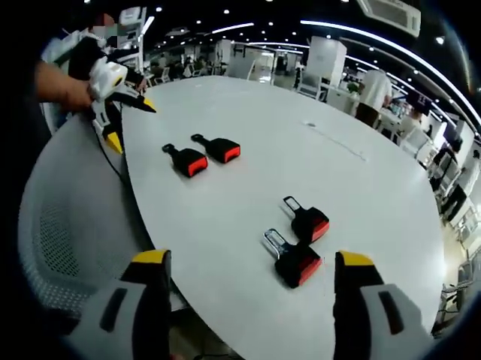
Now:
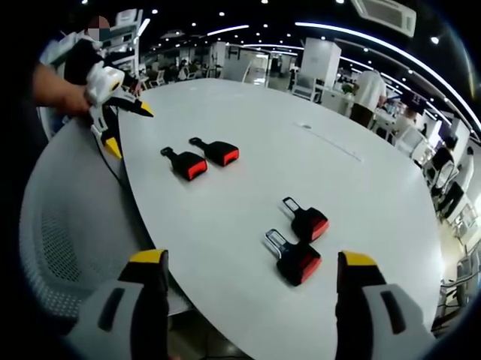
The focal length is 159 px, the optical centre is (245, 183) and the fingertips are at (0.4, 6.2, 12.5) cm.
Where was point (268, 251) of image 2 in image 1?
[267, 251]
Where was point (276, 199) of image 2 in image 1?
[277, 197]
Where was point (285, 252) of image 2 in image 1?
[284, 252]
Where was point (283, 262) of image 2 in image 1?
[281, 263]
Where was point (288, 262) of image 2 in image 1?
[286, 263]
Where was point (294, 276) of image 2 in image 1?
[292, 277]
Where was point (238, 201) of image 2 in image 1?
[239, 199]
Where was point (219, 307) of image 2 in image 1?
[216, 306]
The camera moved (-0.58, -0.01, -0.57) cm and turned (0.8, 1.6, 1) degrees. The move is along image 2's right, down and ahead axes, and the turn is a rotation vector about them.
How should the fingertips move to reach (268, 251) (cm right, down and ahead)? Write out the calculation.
In image 1: (267, 251)
Lens distortion: small
With the camera's turn undone = (267, 251) rotated by (-0.8, -1.6, -1) degrees = (264, 253)
Parallax in x = 264 - 268 = -4 px, too small to triangulate
Estimated depth ~ 20.9 cm
Right of the camera ~ 3.3 cm
Down from the camera ~ 9.6 cm
Offset = (right, down, depth) - fingertips = (3.3, 9.6, 20.9) - (0.4, 6.2, 12.5) = (2.9, 3.4, 8.4) cm
Between the fingers? no
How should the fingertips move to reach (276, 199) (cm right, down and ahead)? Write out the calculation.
In image 1: (277, 197)
Lens distortion: small
With the camera's turn undone = (277, 197) rotated by (-0.8, -1.6, -1) degrees = (273, 199)
Parallax in x = 273 - 276 = -3 px, too small to triangulate
Estimated depth ~ 28.4 cm
Right of the camera = (x - centre x) * depth / focal length = (276 - 245) * 28.4 / 159 = 5.5 cm
Down from the camera = (y - centre y) * depth / focal length = (199 - 183) * 28.4 / 159 = 2.9 cm
Offset = (right, down, depth) - fingertips = (5.5, 2.9, 28.4) - (0.4, 6.2, 12.5) = (5.1, -3.3, 15.9) cm
Between the fingers? no
